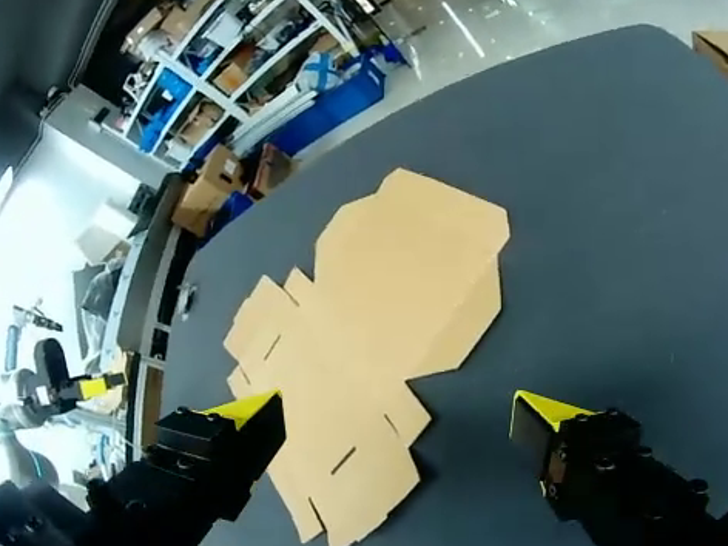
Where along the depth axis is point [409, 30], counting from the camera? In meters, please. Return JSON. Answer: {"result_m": 2.467}
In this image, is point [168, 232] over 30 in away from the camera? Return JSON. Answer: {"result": true}
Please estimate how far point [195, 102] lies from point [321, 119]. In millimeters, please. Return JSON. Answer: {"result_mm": 1420}
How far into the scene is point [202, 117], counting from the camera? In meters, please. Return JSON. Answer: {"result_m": 2.594}
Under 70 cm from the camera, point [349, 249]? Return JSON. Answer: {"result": true}
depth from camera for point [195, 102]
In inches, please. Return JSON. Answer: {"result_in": 98.5}
